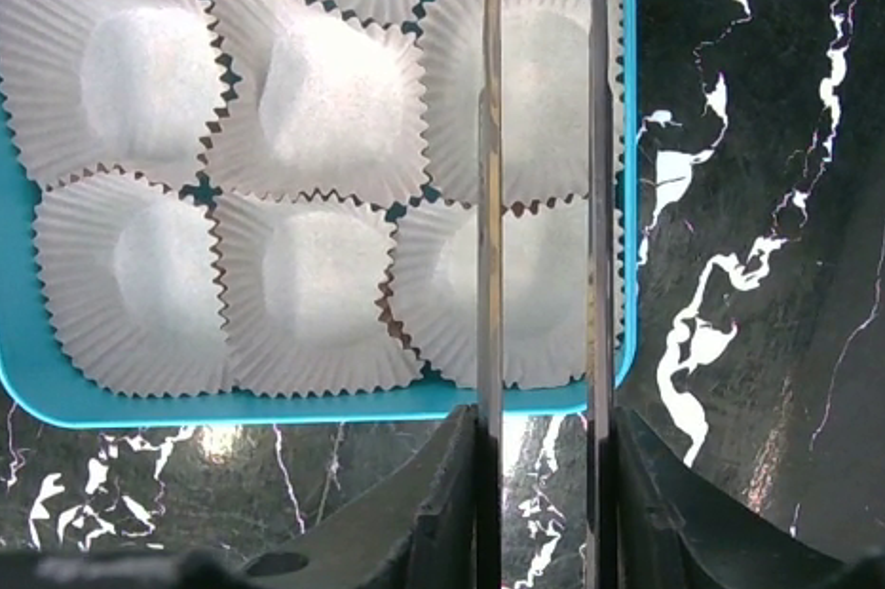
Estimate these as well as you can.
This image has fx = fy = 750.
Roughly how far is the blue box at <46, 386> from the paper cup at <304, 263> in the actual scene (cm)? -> 8.4 cm
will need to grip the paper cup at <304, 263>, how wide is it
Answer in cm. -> 4.7 cm
